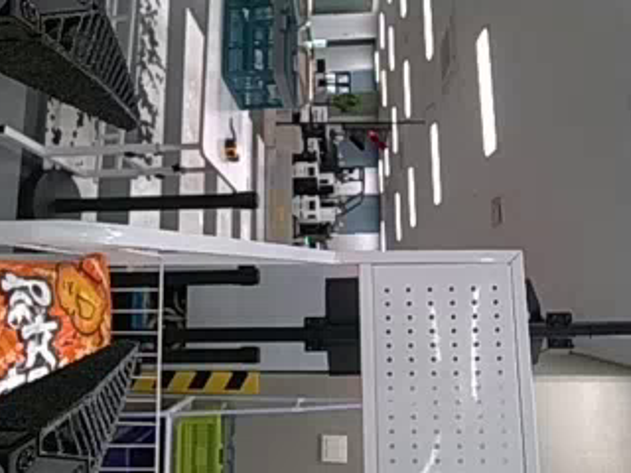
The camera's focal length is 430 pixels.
Estimate the distance from the camera to the spot at pixel (x=251, y=337). [meters] Use a full sentence.
Answer:
The distance from the camera to the spot at pixel (x=251, y=337) comes out to 1.40 m.
Please report the distance between the lens and the spot at pixel (x=432, y=290). [meters] Use a full sentence.
Answer:
The scene depth at the spot at pixel (x=432, y=290) is 0.50 m.
Please tell me the depth of the spot at pixel (x=590, y=77) as seen from the camera. [meters] Use a full sentence.
Answer:
From the viewpoint of this photo, the spot at pixel (x=590, y=77) is 2.63 m away.
camera distance: the spot at pixel (x=545, y=66) less than the spot at pixel (x=359, y=158)?
Answer:
yes
Estimate how far from the lens the spot at pixel (x=344, y=430) is. [meters] Use a full sentence.
Answer:
From the viewpoint of this photo, the spot at pixel (x=344, y=430) is 2.07 m away.
What's the distance to the spot at pixel (x=247, y=389) from the camera position, in meters? Use a full sentence.
Answer:
The spot at pixel (x=247, y=389) lies at roughly 2.11 m from the camera.
